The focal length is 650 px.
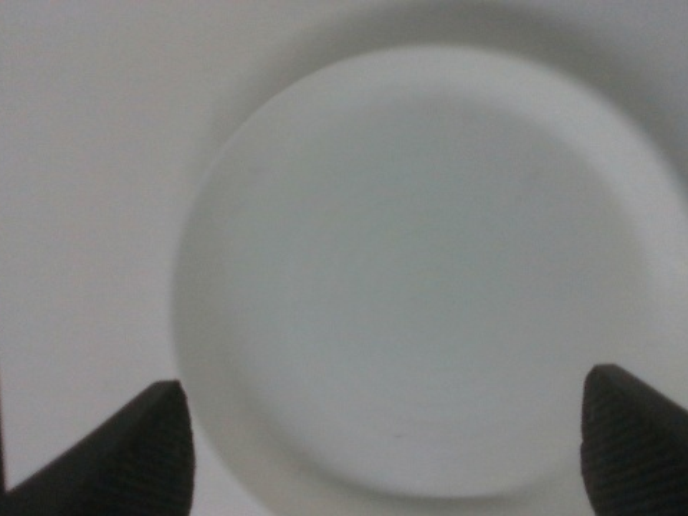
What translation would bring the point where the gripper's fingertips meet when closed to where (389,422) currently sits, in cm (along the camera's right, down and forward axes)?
(0.6, 3.0, 11.3)

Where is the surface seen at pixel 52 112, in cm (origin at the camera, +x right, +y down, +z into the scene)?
(-9.8, -4.9, 22.5)

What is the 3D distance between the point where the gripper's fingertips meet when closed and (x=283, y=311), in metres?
0.12

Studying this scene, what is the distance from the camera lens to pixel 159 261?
22.9 centimetres

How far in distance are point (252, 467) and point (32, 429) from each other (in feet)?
0.26

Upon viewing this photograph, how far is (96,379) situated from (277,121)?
0.11 meters

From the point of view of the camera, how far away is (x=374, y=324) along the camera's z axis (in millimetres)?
229

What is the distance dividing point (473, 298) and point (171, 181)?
112mm

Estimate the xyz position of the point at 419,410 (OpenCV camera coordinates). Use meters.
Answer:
(0.027, 0.055, 0.231)

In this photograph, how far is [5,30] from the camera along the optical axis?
0.22m

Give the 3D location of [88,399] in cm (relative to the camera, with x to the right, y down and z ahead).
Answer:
(-9.0, 5.0, 23.5)

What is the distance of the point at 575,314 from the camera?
22.6 centimetres

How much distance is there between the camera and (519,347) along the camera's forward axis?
0.747 feet

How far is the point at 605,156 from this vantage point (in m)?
0.22

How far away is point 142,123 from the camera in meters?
0.23

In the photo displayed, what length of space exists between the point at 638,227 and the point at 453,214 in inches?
2.54

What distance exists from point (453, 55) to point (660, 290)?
0.11m

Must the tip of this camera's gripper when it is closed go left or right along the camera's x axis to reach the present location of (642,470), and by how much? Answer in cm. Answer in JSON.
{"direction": "right", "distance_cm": 3.5}

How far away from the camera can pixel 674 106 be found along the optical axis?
21.8cm

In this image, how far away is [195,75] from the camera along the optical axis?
8.76 inches

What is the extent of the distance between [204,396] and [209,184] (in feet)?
0.24

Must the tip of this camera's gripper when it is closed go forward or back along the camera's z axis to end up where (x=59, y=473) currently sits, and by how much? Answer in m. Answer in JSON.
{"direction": "back", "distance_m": 0.032}
